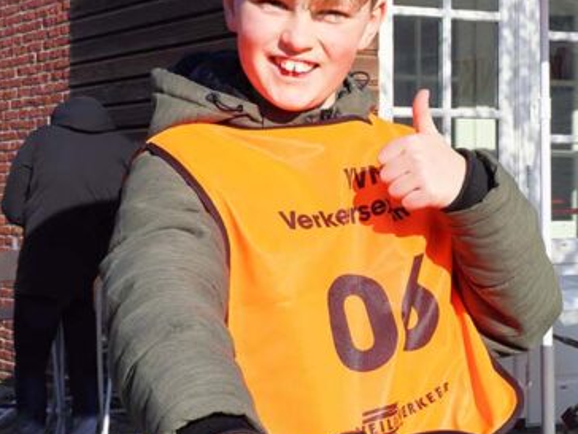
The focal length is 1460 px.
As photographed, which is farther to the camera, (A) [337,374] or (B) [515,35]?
(B) [515,35]

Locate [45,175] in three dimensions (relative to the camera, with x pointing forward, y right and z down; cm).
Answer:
(781, -129, -22)

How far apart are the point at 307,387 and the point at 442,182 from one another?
32 centimetres

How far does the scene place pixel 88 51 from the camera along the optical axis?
1030 centimetres

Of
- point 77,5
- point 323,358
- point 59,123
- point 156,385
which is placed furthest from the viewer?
point 77,5

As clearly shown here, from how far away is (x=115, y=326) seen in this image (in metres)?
1.78

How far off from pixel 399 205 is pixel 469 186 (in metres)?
0.14

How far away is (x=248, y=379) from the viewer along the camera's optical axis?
1907mm

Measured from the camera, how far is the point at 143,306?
69.0 inches

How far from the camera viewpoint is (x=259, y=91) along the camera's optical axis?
79.2 inches

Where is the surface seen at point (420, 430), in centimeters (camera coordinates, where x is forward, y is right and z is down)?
(202, 18, 29)

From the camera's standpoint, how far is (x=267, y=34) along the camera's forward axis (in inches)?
77.2

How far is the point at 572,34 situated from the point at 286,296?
701 centimetres

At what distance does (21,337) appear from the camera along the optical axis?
7884 millimetres

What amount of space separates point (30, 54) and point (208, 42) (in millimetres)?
2985

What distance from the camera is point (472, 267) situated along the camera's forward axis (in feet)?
6.70

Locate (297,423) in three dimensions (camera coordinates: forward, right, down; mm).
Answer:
(1909, 12, 269)

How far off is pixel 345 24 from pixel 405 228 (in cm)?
29

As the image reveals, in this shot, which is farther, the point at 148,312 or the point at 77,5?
the point at 77,5

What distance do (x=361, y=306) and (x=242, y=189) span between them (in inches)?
8.8

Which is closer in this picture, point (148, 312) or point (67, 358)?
point (148, 312)

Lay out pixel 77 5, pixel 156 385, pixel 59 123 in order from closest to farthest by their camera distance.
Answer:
pixel 156 385
pixel 59 123
pixel 77 5

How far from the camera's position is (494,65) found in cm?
841
